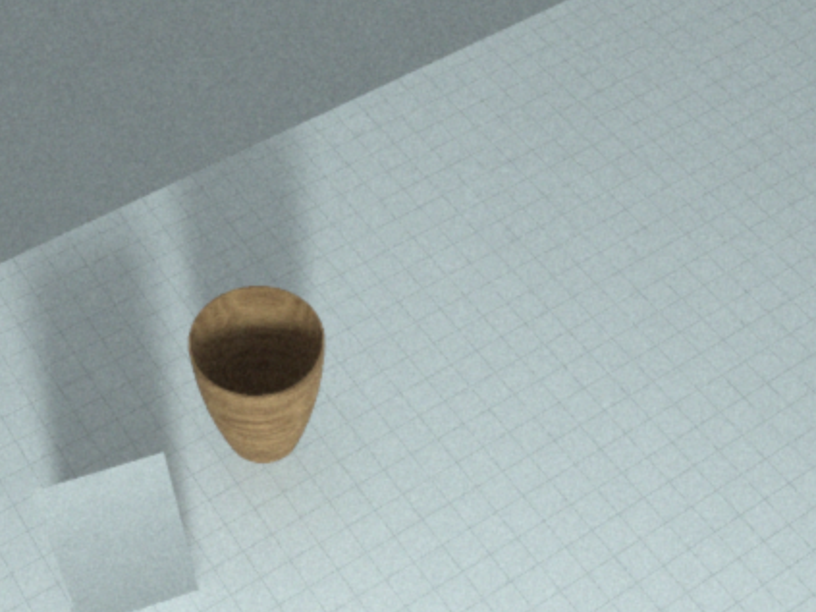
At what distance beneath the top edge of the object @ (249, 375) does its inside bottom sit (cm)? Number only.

9.0

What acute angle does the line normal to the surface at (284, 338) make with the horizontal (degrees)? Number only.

8

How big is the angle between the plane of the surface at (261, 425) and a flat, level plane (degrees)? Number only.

84

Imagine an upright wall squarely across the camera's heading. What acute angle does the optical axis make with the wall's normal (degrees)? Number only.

53

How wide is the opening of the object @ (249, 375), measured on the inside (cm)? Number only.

6.9

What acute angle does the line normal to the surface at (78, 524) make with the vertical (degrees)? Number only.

76

